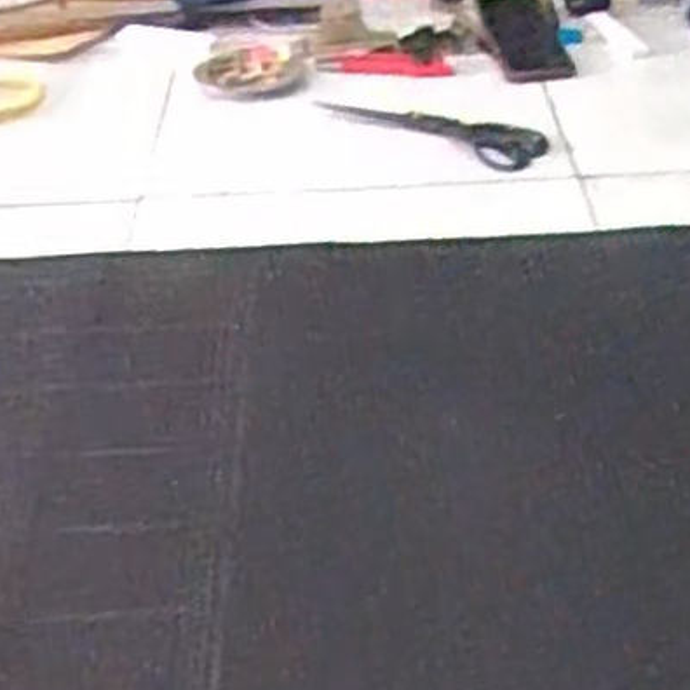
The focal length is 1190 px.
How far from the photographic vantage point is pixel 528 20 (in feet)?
4.290

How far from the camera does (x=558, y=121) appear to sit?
1161mm

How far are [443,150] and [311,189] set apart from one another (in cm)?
13.3

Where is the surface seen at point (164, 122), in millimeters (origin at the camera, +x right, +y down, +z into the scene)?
(-173, -214, 1147)

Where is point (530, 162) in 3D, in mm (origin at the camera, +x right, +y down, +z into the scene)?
(170, -167, 1078)

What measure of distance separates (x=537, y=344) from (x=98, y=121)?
0.509m

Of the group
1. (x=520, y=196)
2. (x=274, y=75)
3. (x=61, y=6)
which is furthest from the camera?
(x=61, y=6)

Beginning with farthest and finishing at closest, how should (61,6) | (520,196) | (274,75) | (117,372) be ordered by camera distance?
(61,6) > (274,75) > (520,196) > (117,372)

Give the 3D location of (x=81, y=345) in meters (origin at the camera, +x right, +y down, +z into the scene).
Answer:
(-0.202, 0.000, 0.928)

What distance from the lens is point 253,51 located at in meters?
1.271

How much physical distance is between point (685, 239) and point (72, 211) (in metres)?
0.534

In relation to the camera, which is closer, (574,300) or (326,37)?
(574,300)

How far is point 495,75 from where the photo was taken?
122.4cm

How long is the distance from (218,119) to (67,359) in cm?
35.5

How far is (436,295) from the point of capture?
94.4cm

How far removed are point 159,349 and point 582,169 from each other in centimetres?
41.9

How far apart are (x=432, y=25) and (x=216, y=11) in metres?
0.263

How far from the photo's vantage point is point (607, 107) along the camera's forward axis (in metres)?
1.179

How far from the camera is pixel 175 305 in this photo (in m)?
0.928

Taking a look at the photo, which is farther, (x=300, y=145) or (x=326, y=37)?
(x=326, y=37)

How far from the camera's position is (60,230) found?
108.6cm

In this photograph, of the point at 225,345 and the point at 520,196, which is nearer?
the point at 225,345

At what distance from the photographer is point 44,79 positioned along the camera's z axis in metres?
1.254
